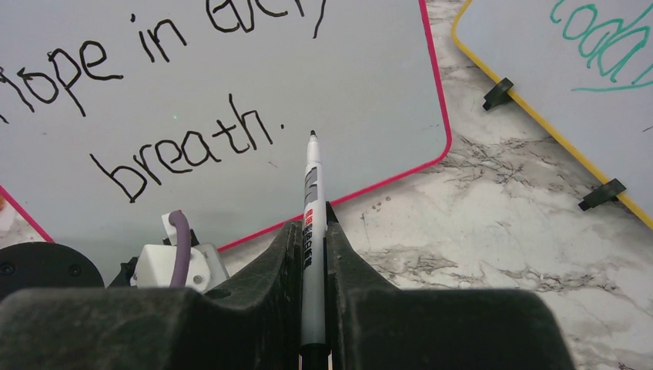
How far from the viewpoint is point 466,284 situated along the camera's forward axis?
332mm

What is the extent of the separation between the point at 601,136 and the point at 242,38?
34.5 cm

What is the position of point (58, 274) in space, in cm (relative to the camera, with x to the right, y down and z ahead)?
(-14.7, 4.8, 18.1)

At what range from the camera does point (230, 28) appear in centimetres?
27.5

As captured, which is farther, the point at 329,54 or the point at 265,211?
the point at 265,211

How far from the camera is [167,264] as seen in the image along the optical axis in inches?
8.95

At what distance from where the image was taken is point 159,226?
340 mm

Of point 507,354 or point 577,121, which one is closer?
point 507,354

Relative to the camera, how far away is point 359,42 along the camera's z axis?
0.974 ft

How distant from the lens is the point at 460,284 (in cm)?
33.3

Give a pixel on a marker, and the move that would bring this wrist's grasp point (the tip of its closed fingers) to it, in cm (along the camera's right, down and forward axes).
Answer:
(312, 173), offset (-0.3, -2.6, 2.4)

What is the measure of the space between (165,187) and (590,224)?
425 mm

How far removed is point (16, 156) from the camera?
0.950 ft

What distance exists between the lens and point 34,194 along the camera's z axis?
306 millimetres

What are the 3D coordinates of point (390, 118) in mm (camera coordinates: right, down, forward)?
(62, -69, 332)

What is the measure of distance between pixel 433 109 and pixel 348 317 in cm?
32.7

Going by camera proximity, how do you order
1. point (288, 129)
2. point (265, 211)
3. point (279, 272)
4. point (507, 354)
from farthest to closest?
point (265, 211) → point (288, 129) → point (279, 272) → point (507, 354)

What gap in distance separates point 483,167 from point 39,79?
0.43m
